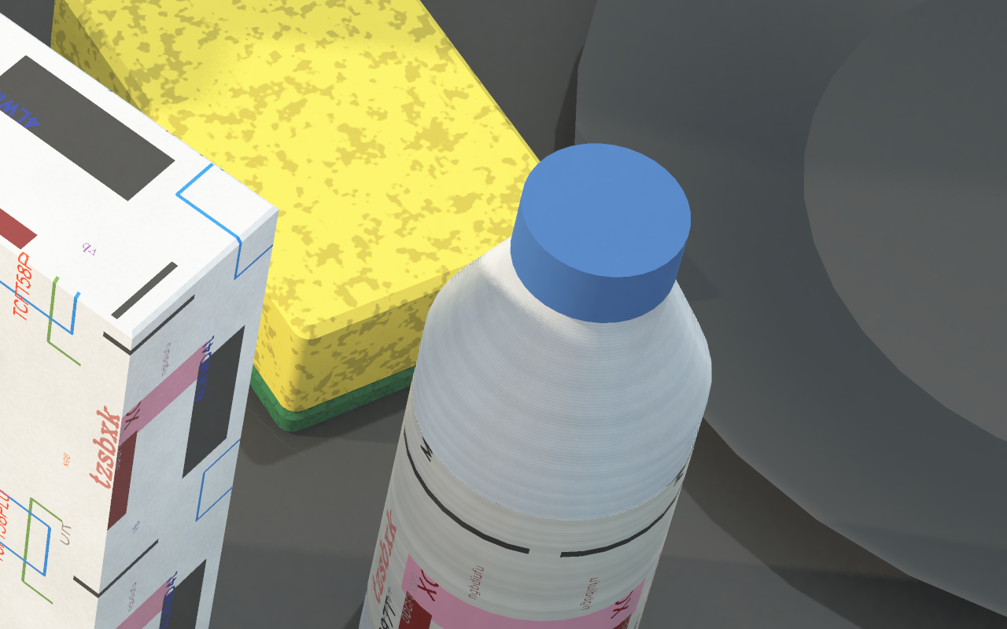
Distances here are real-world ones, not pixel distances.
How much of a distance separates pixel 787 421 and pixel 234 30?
0.466 feet

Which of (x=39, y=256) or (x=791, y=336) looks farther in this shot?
(x=791, y=336)

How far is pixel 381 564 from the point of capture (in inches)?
32.58

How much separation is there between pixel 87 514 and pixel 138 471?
0.041 feet

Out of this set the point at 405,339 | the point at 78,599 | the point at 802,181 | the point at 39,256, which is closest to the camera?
the point at 39,256

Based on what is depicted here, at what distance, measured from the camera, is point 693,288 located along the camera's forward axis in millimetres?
907

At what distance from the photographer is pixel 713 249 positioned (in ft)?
3.01

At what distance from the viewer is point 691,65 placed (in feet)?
3.11

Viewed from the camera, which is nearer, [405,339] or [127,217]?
[127,217]

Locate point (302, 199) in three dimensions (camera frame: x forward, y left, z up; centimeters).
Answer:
(87.9, 4.1, 2.3)

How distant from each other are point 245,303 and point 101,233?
3.3 centimetres

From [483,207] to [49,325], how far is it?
205mm

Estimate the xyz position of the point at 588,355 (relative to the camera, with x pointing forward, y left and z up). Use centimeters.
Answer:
(75.8, -1.5, -0.7)

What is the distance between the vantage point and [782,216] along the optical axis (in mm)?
933

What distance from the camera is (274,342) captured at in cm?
87.1

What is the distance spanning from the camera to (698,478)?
35.19 inches

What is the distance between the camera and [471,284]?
77.4cm

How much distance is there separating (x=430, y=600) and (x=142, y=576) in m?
0.08

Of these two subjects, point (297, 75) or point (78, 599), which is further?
point (297, 75)

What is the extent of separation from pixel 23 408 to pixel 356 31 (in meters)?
0.21

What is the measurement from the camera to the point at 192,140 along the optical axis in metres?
0.88

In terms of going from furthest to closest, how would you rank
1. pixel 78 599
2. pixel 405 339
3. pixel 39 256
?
pixel 405 339 > pixel 78 599 > pixel 39 256

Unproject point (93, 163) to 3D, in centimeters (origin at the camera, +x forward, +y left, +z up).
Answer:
(70.0, 6.6, 2.4)
